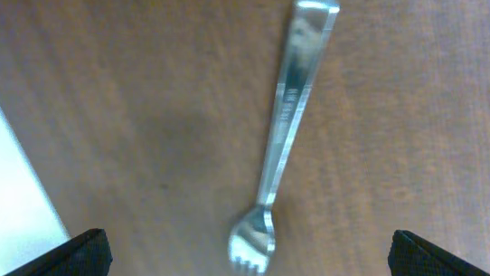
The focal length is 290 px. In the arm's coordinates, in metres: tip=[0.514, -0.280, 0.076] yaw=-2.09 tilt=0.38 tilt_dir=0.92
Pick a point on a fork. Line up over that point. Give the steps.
Fork: at (251, 240)
Spot straight below the gripper: (299, 149)
Error right in the picture ≈ -0.022 m
Error up in the picture ≈ -0.060 m
Picture right, in the arm's axes = (cos(yaw), sin(yaw)) = (cos(-2.09), sin(-2.09)) = (-0.496, -0.868)
Picture up, in the arm's axes = (-sin(yaw), cos(yaw)) = (0.868, -0.496)
Move = error right · picture right + error up · picture up = -0.022 · (-0.496, -0.868) + (-0.060) · (0.868, -0.496) = (-0.041, 0.049) m
New position = tip + move = (0.514, -0.280) + (-0.041, 0.049) = (0.473, -0.231) m
Distance to move = √((-0.041)² + 0.049²) = 0.064 m
Lined up already (within 0.02 m)? 0.064 ≥ 0.02, so no
